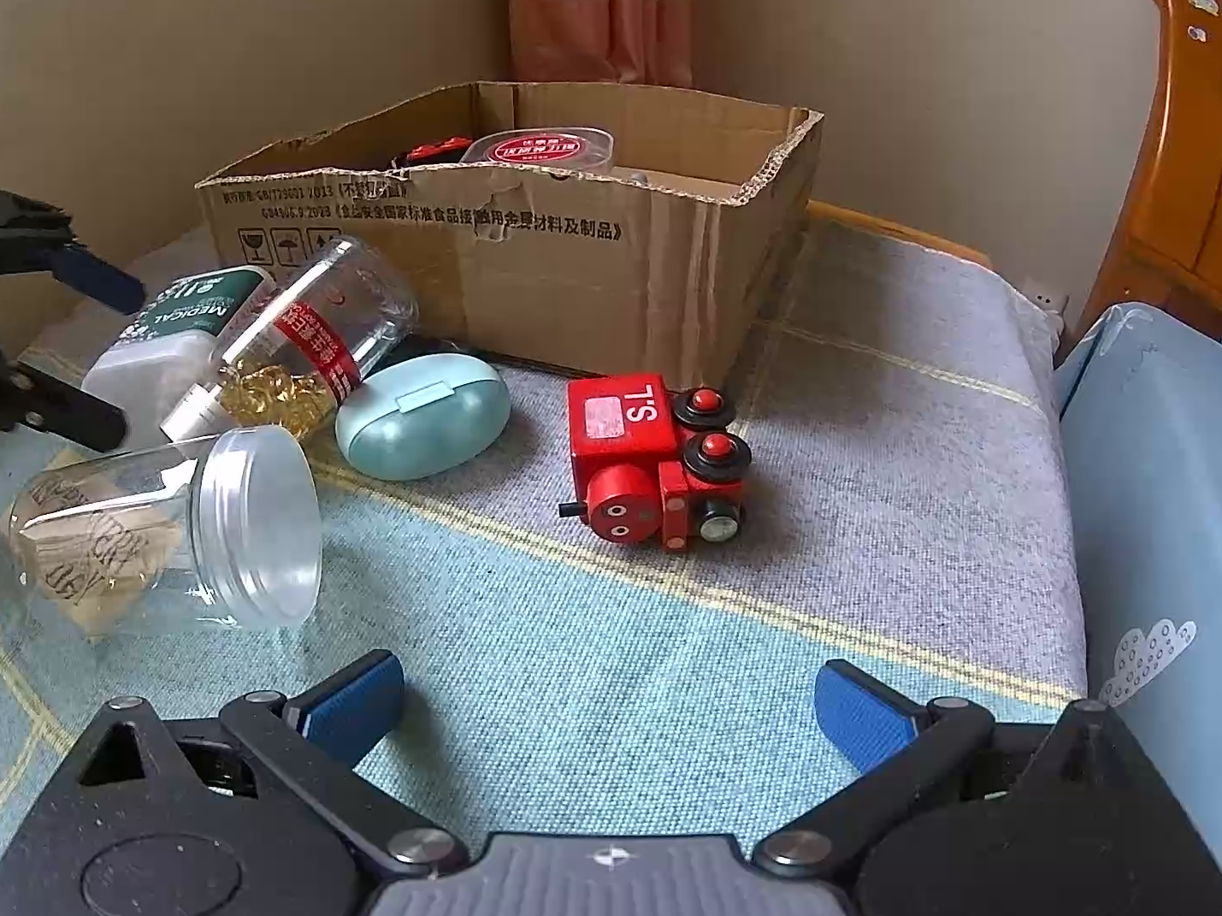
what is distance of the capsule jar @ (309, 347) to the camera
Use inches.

Approx. 7.1 inches

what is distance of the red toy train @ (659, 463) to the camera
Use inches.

Approx. 6.8 inches

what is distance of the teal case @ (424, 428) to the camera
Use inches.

Approx. 7.4 inches

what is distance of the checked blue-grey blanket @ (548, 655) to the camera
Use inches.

Approx. 6.3 inches

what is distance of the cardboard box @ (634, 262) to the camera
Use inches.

Approx. 7.5 inches

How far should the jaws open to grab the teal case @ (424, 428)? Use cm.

Approx. 5.8 centimetres

